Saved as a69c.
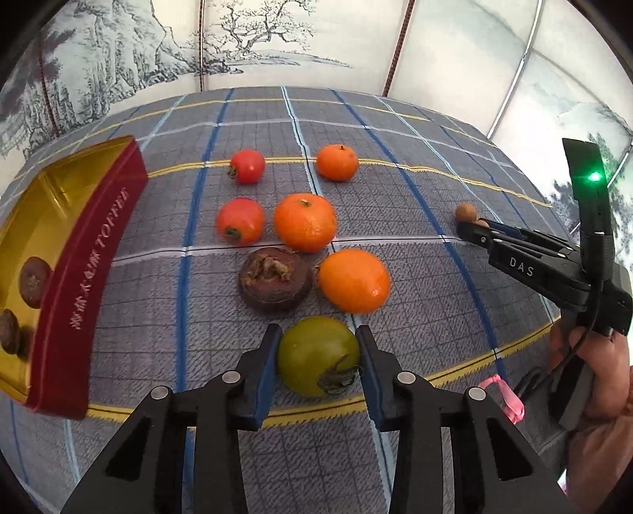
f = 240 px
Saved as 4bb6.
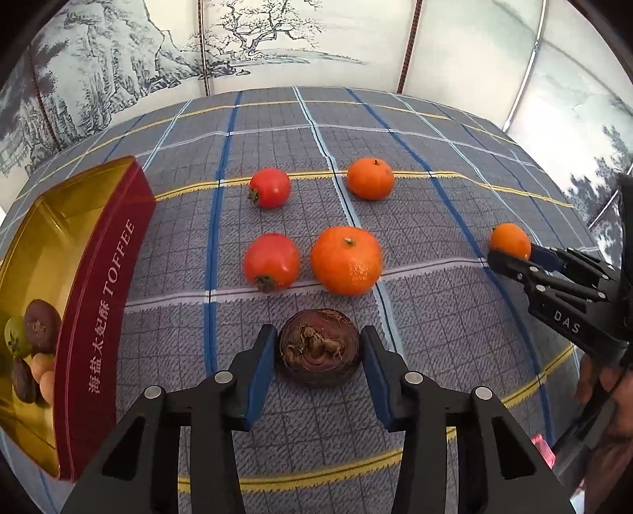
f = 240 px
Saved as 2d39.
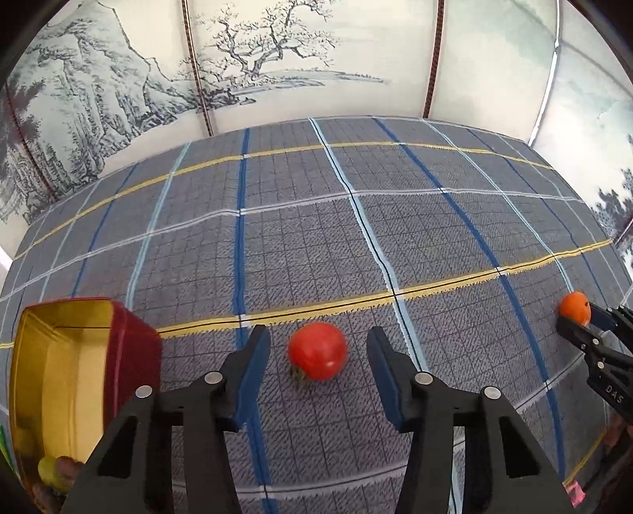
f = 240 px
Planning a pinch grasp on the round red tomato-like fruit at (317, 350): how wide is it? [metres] Probably around 0.03 m.
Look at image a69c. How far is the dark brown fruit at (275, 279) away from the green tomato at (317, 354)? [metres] They're about 0.05 m apart.
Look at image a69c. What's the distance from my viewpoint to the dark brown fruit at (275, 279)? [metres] The camera is 0.12 m from the dark brown fruit at (275, 279).
